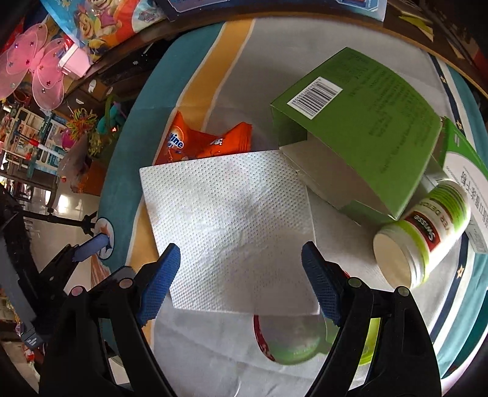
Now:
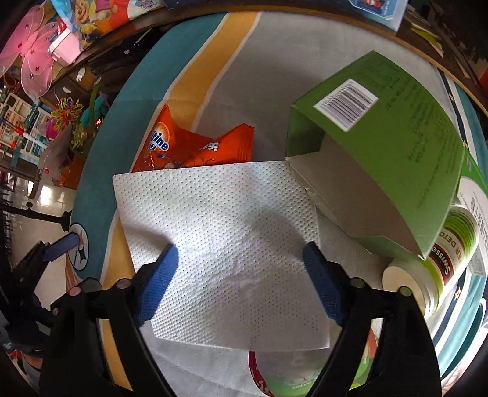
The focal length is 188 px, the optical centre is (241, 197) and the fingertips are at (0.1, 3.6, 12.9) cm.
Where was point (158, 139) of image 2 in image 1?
[174, 139]
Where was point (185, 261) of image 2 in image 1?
[199, 237]
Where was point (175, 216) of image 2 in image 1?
[191, 198]
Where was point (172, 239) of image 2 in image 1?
[188, 218]
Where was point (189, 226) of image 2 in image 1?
[202, 205]
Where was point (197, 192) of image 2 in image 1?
[207, 178]
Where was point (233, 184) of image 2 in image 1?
[236, 171]
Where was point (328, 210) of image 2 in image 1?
[316, 187]
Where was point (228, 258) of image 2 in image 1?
[235, 232]
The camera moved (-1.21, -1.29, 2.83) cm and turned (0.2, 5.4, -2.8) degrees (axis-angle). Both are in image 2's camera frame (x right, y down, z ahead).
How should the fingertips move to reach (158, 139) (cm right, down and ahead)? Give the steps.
Same point in image 1: (174, 139)
Lens distortion: too large to triangulate
Depth ≈ 12.4 cm
Right of the camera ≈ -6.1 cm
Down from the camera ≈ -4.3 cm
From the fingertips = (right, down, depth) − fingertips = (-6.1, -4.3, 12.4) − (0.1, 3.6, 12.9) = (-6.2, -7.9, -0.5) cm
Between the fingers? no
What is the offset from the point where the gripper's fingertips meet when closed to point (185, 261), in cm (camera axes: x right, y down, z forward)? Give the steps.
Same point in image 1: (199, 237)
Lens distortion: too large to triangulate
Depth ≈ 12.4 cm
Right of the camera ≈ -4.0 cm
Down from the camera ≈ 4.6 cm
From the fingertips = (right, down, depth) − fingertips = (-4.0, 4.6, 12.4) − (0.1, 3.6, 12.9) = (-4.1, 1.0, -0.5) cm
Between the fingers? maybe
